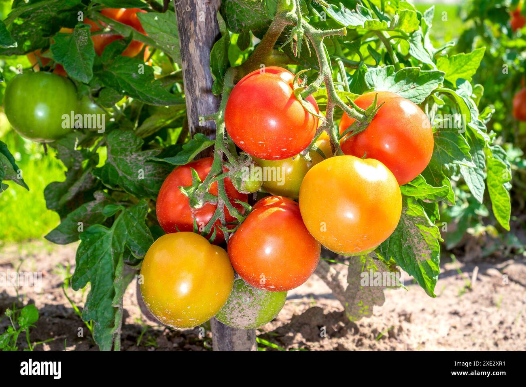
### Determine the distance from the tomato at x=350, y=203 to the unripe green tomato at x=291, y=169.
8 centimetres

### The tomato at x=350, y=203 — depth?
51 centimetres

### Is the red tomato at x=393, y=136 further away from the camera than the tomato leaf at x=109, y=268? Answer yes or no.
no

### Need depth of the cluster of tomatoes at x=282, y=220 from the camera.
55 centimetres

